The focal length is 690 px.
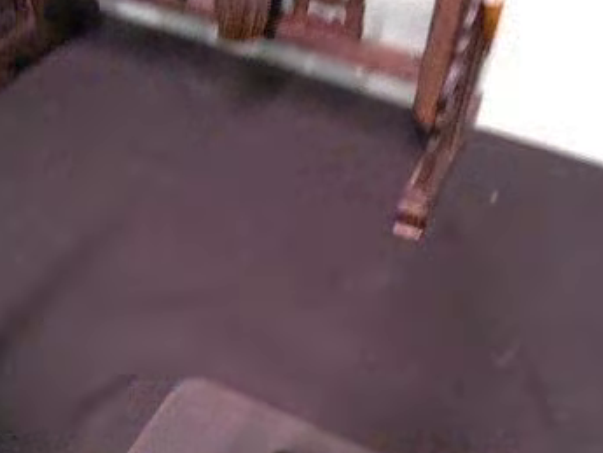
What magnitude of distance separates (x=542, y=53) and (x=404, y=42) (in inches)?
2.78

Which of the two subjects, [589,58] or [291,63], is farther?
[291,63]

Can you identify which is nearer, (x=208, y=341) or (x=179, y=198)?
(x=208, y=341)

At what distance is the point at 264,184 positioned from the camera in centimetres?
34.4

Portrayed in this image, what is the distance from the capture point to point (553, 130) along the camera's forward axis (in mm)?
365

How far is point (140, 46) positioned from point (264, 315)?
0.220m

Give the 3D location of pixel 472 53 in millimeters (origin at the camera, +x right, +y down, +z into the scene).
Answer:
(71, -71, 293)

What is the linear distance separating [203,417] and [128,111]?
19.8 cm

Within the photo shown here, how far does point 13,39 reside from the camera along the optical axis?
39.0 centimetres

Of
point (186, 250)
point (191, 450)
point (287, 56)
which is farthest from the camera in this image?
point (287, 56)

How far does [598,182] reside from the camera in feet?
1.150

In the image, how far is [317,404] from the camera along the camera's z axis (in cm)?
25.5

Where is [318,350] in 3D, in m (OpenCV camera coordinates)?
(0.007, 0.050, 0.273)

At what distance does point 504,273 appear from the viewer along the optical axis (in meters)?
0.306

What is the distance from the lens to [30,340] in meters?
0.272

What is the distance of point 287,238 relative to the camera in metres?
0.318

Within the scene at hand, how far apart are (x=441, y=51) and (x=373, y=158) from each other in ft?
0.254

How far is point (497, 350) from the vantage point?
0.276m

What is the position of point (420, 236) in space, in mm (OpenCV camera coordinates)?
(55, 5, 321)

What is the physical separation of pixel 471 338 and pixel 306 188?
11.2 cm

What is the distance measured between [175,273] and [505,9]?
0.200 metres

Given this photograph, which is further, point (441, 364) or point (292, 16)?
point (292, 16)

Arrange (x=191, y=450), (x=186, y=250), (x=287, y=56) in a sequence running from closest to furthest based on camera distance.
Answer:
(x=191, y=450) → (x=186, y=250) → (x=287, y=56)
